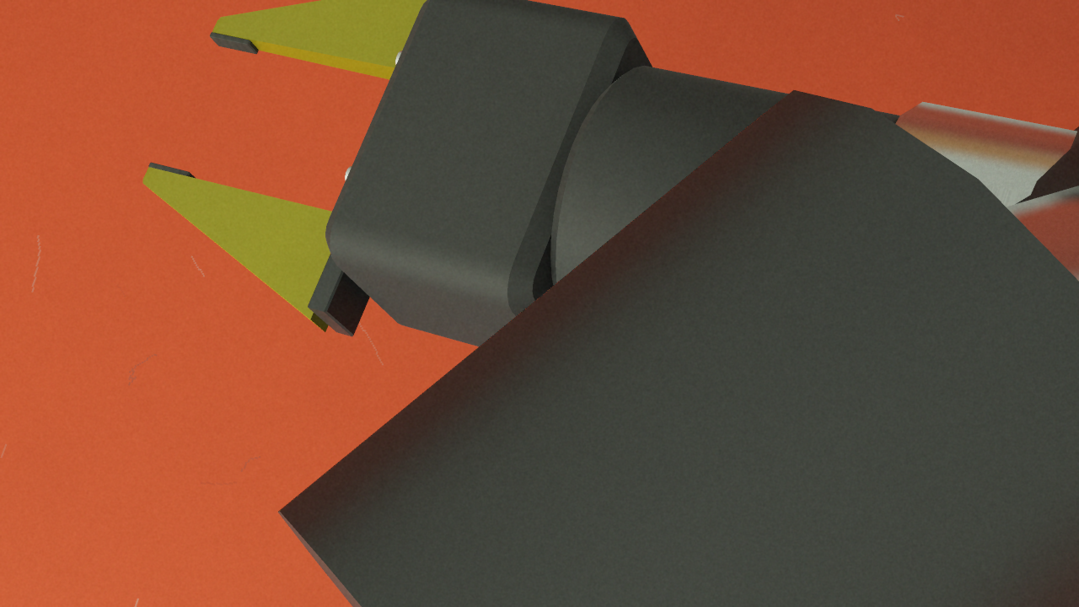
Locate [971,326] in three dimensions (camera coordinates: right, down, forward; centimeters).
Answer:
(6.3, 0.3, 26.4)

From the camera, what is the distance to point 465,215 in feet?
1.429

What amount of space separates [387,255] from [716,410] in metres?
0.193

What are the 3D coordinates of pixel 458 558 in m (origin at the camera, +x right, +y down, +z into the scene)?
(-0.012, 0.036, 0.257)

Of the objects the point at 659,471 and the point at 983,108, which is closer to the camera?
the point at 659,471

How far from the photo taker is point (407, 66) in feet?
1.502

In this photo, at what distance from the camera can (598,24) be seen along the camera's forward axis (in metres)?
0.445

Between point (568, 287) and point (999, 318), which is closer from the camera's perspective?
point (999, 318)

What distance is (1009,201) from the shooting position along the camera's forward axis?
38.3 cm

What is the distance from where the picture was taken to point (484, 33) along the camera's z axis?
45.4 cm

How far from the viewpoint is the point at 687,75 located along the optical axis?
442 millimetres

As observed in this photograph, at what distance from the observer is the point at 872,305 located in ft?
0.869

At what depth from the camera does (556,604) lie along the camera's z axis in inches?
9.92

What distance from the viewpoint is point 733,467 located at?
258mm

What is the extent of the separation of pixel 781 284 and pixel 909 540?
42 mm

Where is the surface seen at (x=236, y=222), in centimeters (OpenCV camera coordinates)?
(-8.2, -2.2, 48.8)

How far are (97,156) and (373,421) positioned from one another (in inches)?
5.82

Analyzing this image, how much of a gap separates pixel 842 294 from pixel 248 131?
451 millimetres

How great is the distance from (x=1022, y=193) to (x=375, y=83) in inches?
13.96

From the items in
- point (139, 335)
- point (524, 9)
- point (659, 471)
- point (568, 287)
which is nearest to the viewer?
point (659, 471)

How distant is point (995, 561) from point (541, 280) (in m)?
0.186

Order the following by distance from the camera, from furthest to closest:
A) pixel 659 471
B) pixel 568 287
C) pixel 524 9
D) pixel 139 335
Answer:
1. pixel 139 335
2. pixel 524 9
3. pixel 568 287
4. pixel 659 471
